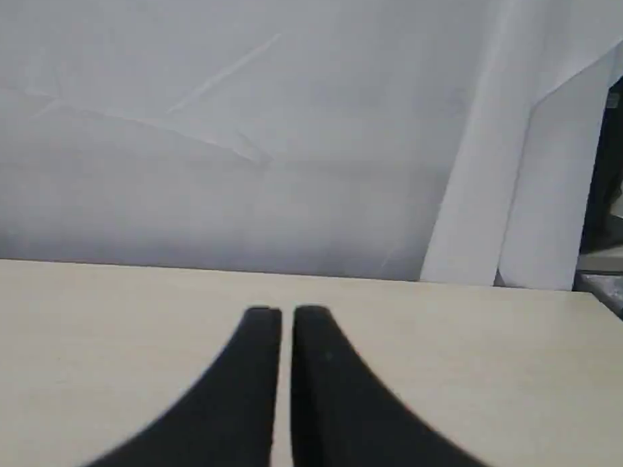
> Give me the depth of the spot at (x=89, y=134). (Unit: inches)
26.3 in
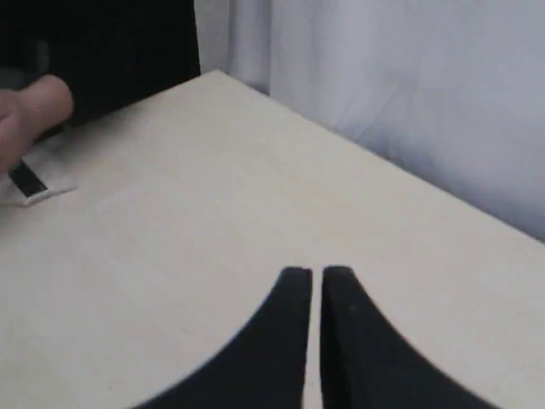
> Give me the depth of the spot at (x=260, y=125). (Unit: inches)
33.7 in
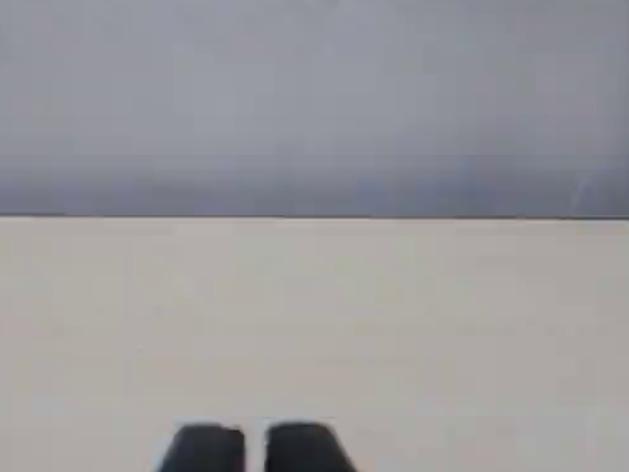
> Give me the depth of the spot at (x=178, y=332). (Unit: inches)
22.2 in
